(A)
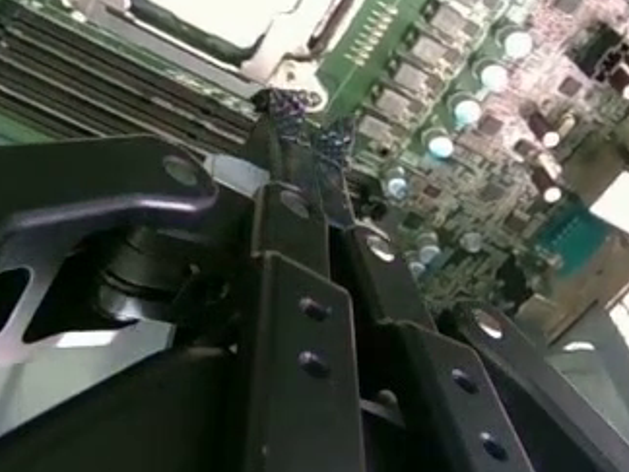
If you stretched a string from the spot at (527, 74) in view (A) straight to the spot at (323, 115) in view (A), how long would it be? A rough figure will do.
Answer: 3 inches
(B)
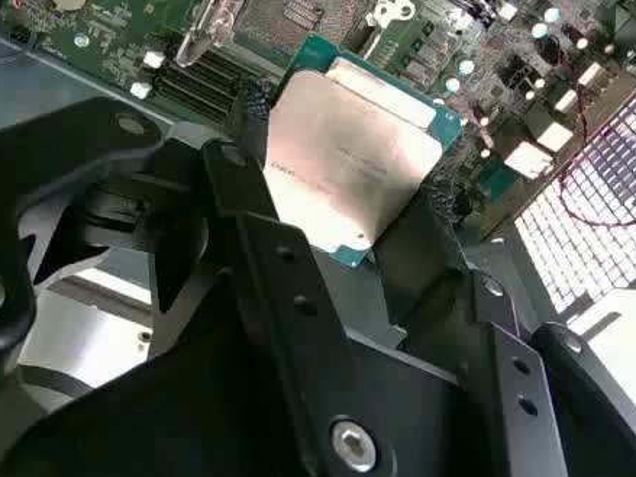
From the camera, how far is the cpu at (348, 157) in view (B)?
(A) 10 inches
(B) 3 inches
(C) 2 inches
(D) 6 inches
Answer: (D)
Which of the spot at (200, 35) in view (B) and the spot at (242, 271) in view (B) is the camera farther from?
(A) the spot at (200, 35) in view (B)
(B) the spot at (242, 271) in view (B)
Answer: (A)
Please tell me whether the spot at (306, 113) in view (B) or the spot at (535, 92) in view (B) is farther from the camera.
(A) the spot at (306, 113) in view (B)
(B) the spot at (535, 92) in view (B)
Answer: (B)
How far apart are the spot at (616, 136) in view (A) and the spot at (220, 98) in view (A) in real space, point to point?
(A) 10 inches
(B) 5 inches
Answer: (B)
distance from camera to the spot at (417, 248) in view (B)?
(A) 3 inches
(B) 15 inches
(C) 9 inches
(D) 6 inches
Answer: (D)
